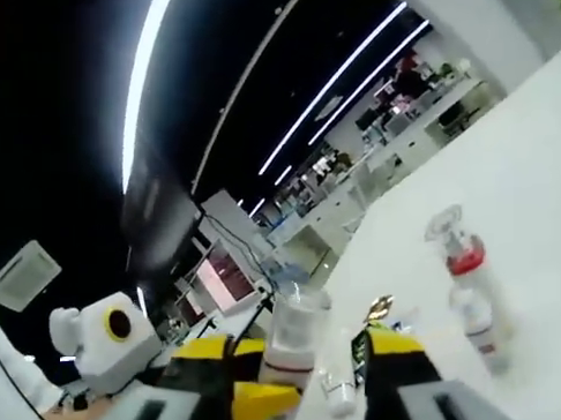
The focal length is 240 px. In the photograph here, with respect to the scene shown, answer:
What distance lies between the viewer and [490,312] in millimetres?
131

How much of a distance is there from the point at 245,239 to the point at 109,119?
3.67m

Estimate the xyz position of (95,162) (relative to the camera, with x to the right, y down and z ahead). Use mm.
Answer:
(-2029, -557, 2039)

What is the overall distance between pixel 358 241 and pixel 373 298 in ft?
1.45

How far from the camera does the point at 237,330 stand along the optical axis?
2.213 feet

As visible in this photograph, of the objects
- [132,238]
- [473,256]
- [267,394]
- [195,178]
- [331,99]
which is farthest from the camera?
[331,99]

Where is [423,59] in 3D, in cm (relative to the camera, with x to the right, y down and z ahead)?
(316.1, -356.6, 405.9)

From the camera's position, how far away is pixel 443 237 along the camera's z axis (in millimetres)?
169

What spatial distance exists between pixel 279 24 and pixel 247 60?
0.65 m

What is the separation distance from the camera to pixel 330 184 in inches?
203.44

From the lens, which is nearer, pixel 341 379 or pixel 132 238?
pixel 341 379

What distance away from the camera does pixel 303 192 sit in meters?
5.63

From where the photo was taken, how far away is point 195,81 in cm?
246.0

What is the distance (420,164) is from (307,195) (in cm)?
360.3

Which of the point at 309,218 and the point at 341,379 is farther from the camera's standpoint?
the point at 309,218

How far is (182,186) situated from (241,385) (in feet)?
1.99

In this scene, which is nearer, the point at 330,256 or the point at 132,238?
the point at 132,238

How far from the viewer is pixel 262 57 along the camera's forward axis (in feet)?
9.41

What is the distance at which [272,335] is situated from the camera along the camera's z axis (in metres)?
0.11

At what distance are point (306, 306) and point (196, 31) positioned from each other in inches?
106.56

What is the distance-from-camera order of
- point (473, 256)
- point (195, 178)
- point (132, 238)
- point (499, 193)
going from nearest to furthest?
1. point (473, 256)
2. point (499, 193)
3. point (132, 238)
4. point (195, 178)

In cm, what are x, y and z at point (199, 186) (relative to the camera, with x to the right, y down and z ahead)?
(-169.6, -50.6, 484.6)

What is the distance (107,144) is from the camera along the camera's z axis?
204.2cm
